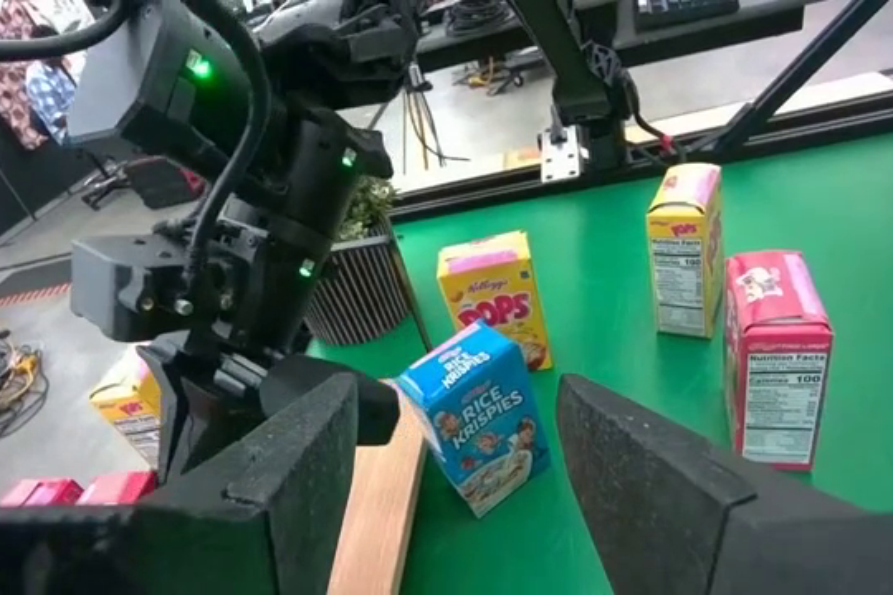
On which side should I place a label so it stays clear of the yellow box @ (687, 205), left or right?
[1] right
[2] left
2
Which vertical edge of the frame is not the closest one to the yellow box @ (687, 205), right or left?
[1] right
[2] left
2
